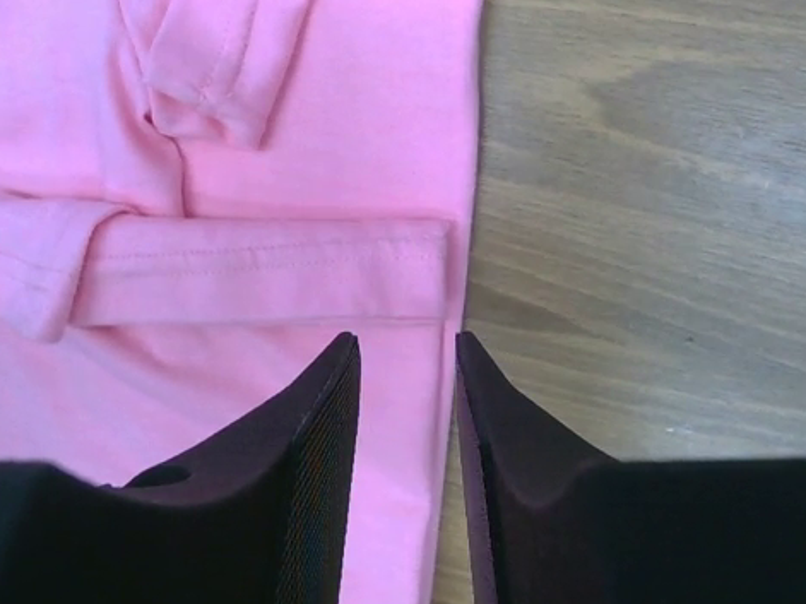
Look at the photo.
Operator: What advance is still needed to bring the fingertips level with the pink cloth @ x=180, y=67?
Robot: 8.6 centimetres.
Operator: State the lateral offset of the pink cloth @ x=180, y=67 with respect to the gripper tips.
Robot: Left: 6.6 centimetres.
